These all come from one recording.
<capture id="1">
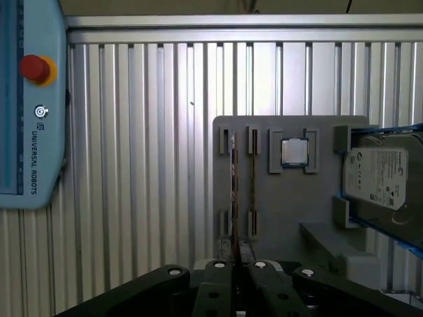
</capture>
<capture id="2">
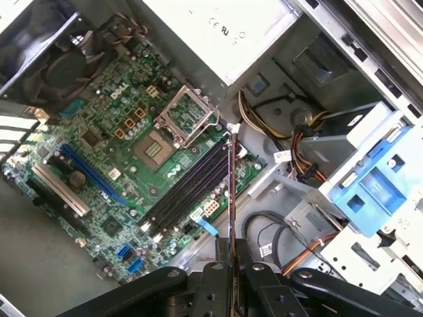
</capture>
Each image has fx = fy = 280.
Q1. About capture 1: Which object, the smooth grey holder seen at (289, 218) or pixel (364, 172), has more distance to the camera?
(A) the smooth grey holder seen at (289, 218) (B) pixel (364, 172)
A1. A

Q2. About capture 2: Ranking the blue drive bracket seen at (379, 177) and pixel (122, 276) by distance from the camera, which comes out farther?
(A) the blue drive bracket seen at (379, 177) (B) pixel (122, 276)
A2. B

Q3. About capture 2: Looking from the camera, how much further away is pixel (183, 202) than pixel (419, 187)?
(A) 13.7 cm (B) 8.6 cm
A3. A

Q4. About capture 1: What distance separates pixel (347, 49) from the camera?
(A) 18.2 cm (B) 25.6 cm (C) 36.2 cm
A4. C

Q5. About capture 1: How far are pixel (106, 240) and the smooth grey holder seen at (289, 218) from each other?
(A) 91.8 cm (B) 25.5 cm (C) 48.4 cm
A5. B

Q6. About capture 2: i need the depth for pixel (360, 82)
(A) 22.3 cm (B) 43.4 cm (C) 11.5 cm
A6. A

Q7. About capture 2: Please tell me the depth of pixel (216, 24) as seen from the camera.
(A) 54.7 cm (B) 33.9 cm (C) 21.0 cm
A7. C

